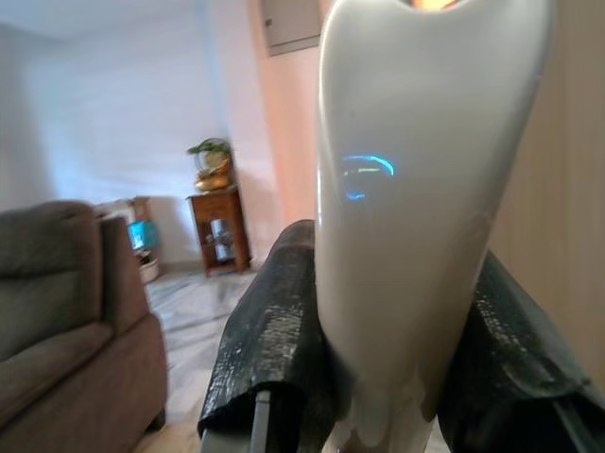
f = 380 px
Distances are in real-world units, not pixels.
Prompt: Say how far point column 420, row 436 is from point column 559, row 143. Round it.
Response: ~40 in.

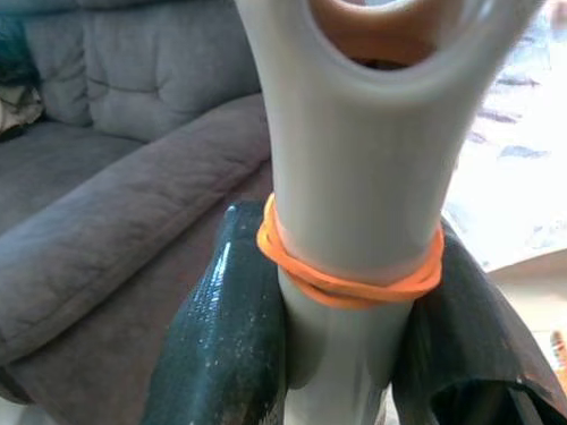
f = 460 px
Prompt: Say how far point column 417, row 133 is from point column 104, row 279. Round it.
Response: ~23 in.

